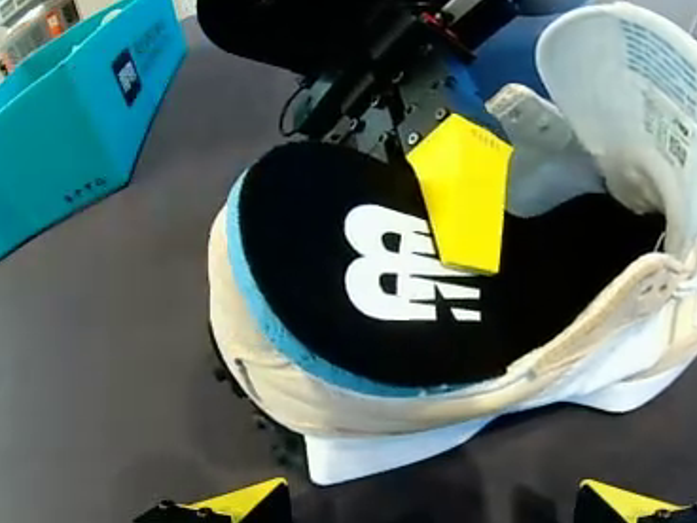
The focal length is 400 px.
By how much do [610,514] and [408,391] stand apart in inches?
2.36

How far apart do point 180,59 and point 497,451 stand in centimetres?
62.7

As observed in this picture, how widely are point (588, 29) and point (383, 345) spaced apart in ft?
0.34

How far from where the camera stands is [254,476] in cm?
16.8

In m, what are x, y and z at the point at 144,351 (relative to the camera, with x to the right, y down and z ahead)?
(-0.128, 0.048, 0.221)

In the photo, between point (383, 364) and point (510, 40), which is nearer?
point (383, 364)

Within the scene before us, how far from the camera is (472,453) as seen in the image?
0.523 ft

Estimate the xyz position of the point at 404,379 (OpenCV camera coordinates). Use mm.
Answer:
(11, 24, 80)

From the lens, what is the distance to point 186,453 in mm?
180

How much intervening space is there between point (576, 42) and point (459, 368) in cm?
10.1

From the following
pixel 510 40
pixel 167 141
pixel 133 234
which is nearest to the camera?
pixel 133 234

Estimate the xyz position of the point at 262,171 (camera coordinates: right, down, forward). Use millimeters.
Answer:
(-20, -20, 88)

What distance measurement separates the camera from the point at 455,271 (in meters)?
0.10

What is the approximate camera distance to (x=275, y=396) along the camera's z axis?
0.11 metres

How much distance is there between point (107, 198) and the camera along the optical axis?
331mm

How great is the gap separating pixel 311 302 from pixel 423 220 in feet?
0.13

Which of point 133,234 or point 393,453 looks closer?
point 393,453

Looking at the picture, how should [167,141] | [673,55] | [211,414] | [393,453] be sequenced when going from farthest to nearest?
[167,141] → [211,414] → [393,453] → [673,55]

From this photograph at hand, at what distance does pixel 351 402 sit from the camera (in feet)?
0.33

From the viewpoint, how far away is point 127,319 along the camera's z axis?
239 mm

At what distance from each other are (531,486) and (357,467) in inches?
3.16

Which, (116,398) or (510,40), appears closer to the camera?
(116,398)

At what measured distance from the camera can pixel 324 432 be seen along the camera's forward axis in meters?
0.12
